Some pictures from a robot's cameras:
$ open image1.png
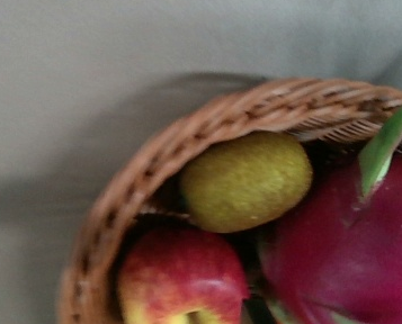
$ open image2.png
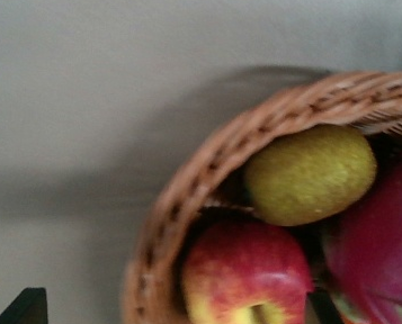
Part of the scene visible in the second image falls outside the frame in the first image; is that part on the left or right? left
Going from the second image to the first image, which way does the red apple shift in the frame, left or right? left
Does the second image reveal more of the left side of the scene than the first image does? yes
